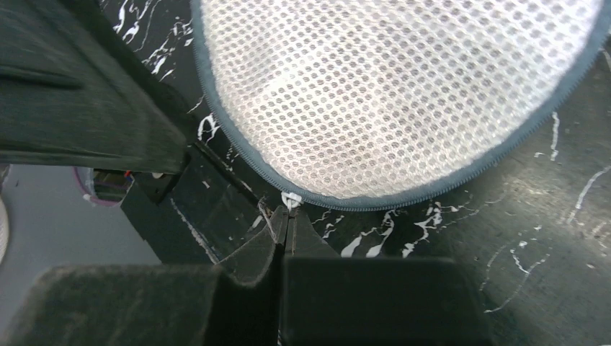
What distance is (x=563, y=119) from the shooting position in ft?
0.638

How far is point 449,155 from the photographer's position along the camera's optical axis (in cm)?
12.5

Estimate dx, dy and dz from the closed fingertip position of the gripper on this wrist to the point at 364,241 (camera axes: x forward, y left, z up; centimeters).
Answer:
(9.1, -5.3, -3.2)

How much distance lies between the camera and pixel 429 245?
21.9cm

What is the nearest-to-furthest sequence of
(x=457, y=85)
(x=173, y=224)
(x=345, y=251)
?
1. (x=457, y=85)
2. (x=345, y=251)
3. (x=173, y=224)

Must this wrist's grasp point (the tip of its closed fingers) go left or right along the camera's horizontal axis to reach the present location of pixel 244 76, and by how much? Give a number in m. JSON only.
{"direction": "left", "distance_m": 0.021}

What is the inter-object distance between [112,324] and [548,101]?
138mm

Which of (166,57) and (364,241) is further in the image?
(166,57)

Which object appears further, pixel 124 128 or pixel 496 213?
pixel 496 213

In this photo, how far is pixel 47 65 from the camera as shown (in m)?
0.083

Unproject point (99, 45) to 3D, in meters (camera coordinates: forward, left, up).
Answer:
(0.086, 0.058, 0.036)

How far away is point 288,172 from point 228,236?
0.616 ft

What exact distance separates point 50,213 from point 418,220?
51.5 centimetres

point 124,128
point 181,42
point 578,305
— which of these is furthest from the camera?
point 181,42

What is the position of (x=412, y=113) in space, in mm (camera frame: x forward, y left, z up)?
(128, -44, 26)

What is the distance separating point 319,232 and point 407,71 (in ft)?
0.529

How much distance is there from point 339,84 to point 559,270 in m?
0.175

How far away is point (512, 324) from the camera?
7.55 inches

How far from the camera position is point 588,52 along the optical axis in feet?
0.345

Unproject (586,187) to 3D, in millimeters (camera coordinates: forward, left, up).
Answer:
(185, -168, -6)

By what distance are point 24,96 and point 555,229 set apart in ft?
0.844

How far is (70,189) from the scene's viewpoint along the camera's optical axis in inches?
17.31

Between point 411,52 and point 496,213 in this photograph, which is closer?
point 411,52

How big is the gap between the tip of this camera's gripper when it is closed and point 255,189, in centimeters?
15.0

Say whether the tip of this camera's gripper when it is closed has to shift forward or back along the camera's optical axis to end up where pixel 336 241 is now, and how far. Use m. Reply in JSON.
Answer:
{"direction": "forward", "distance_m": 0.101}

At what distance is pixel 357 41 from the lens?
5.27 inches

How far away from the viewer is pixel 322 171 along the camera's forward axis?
0.136 m
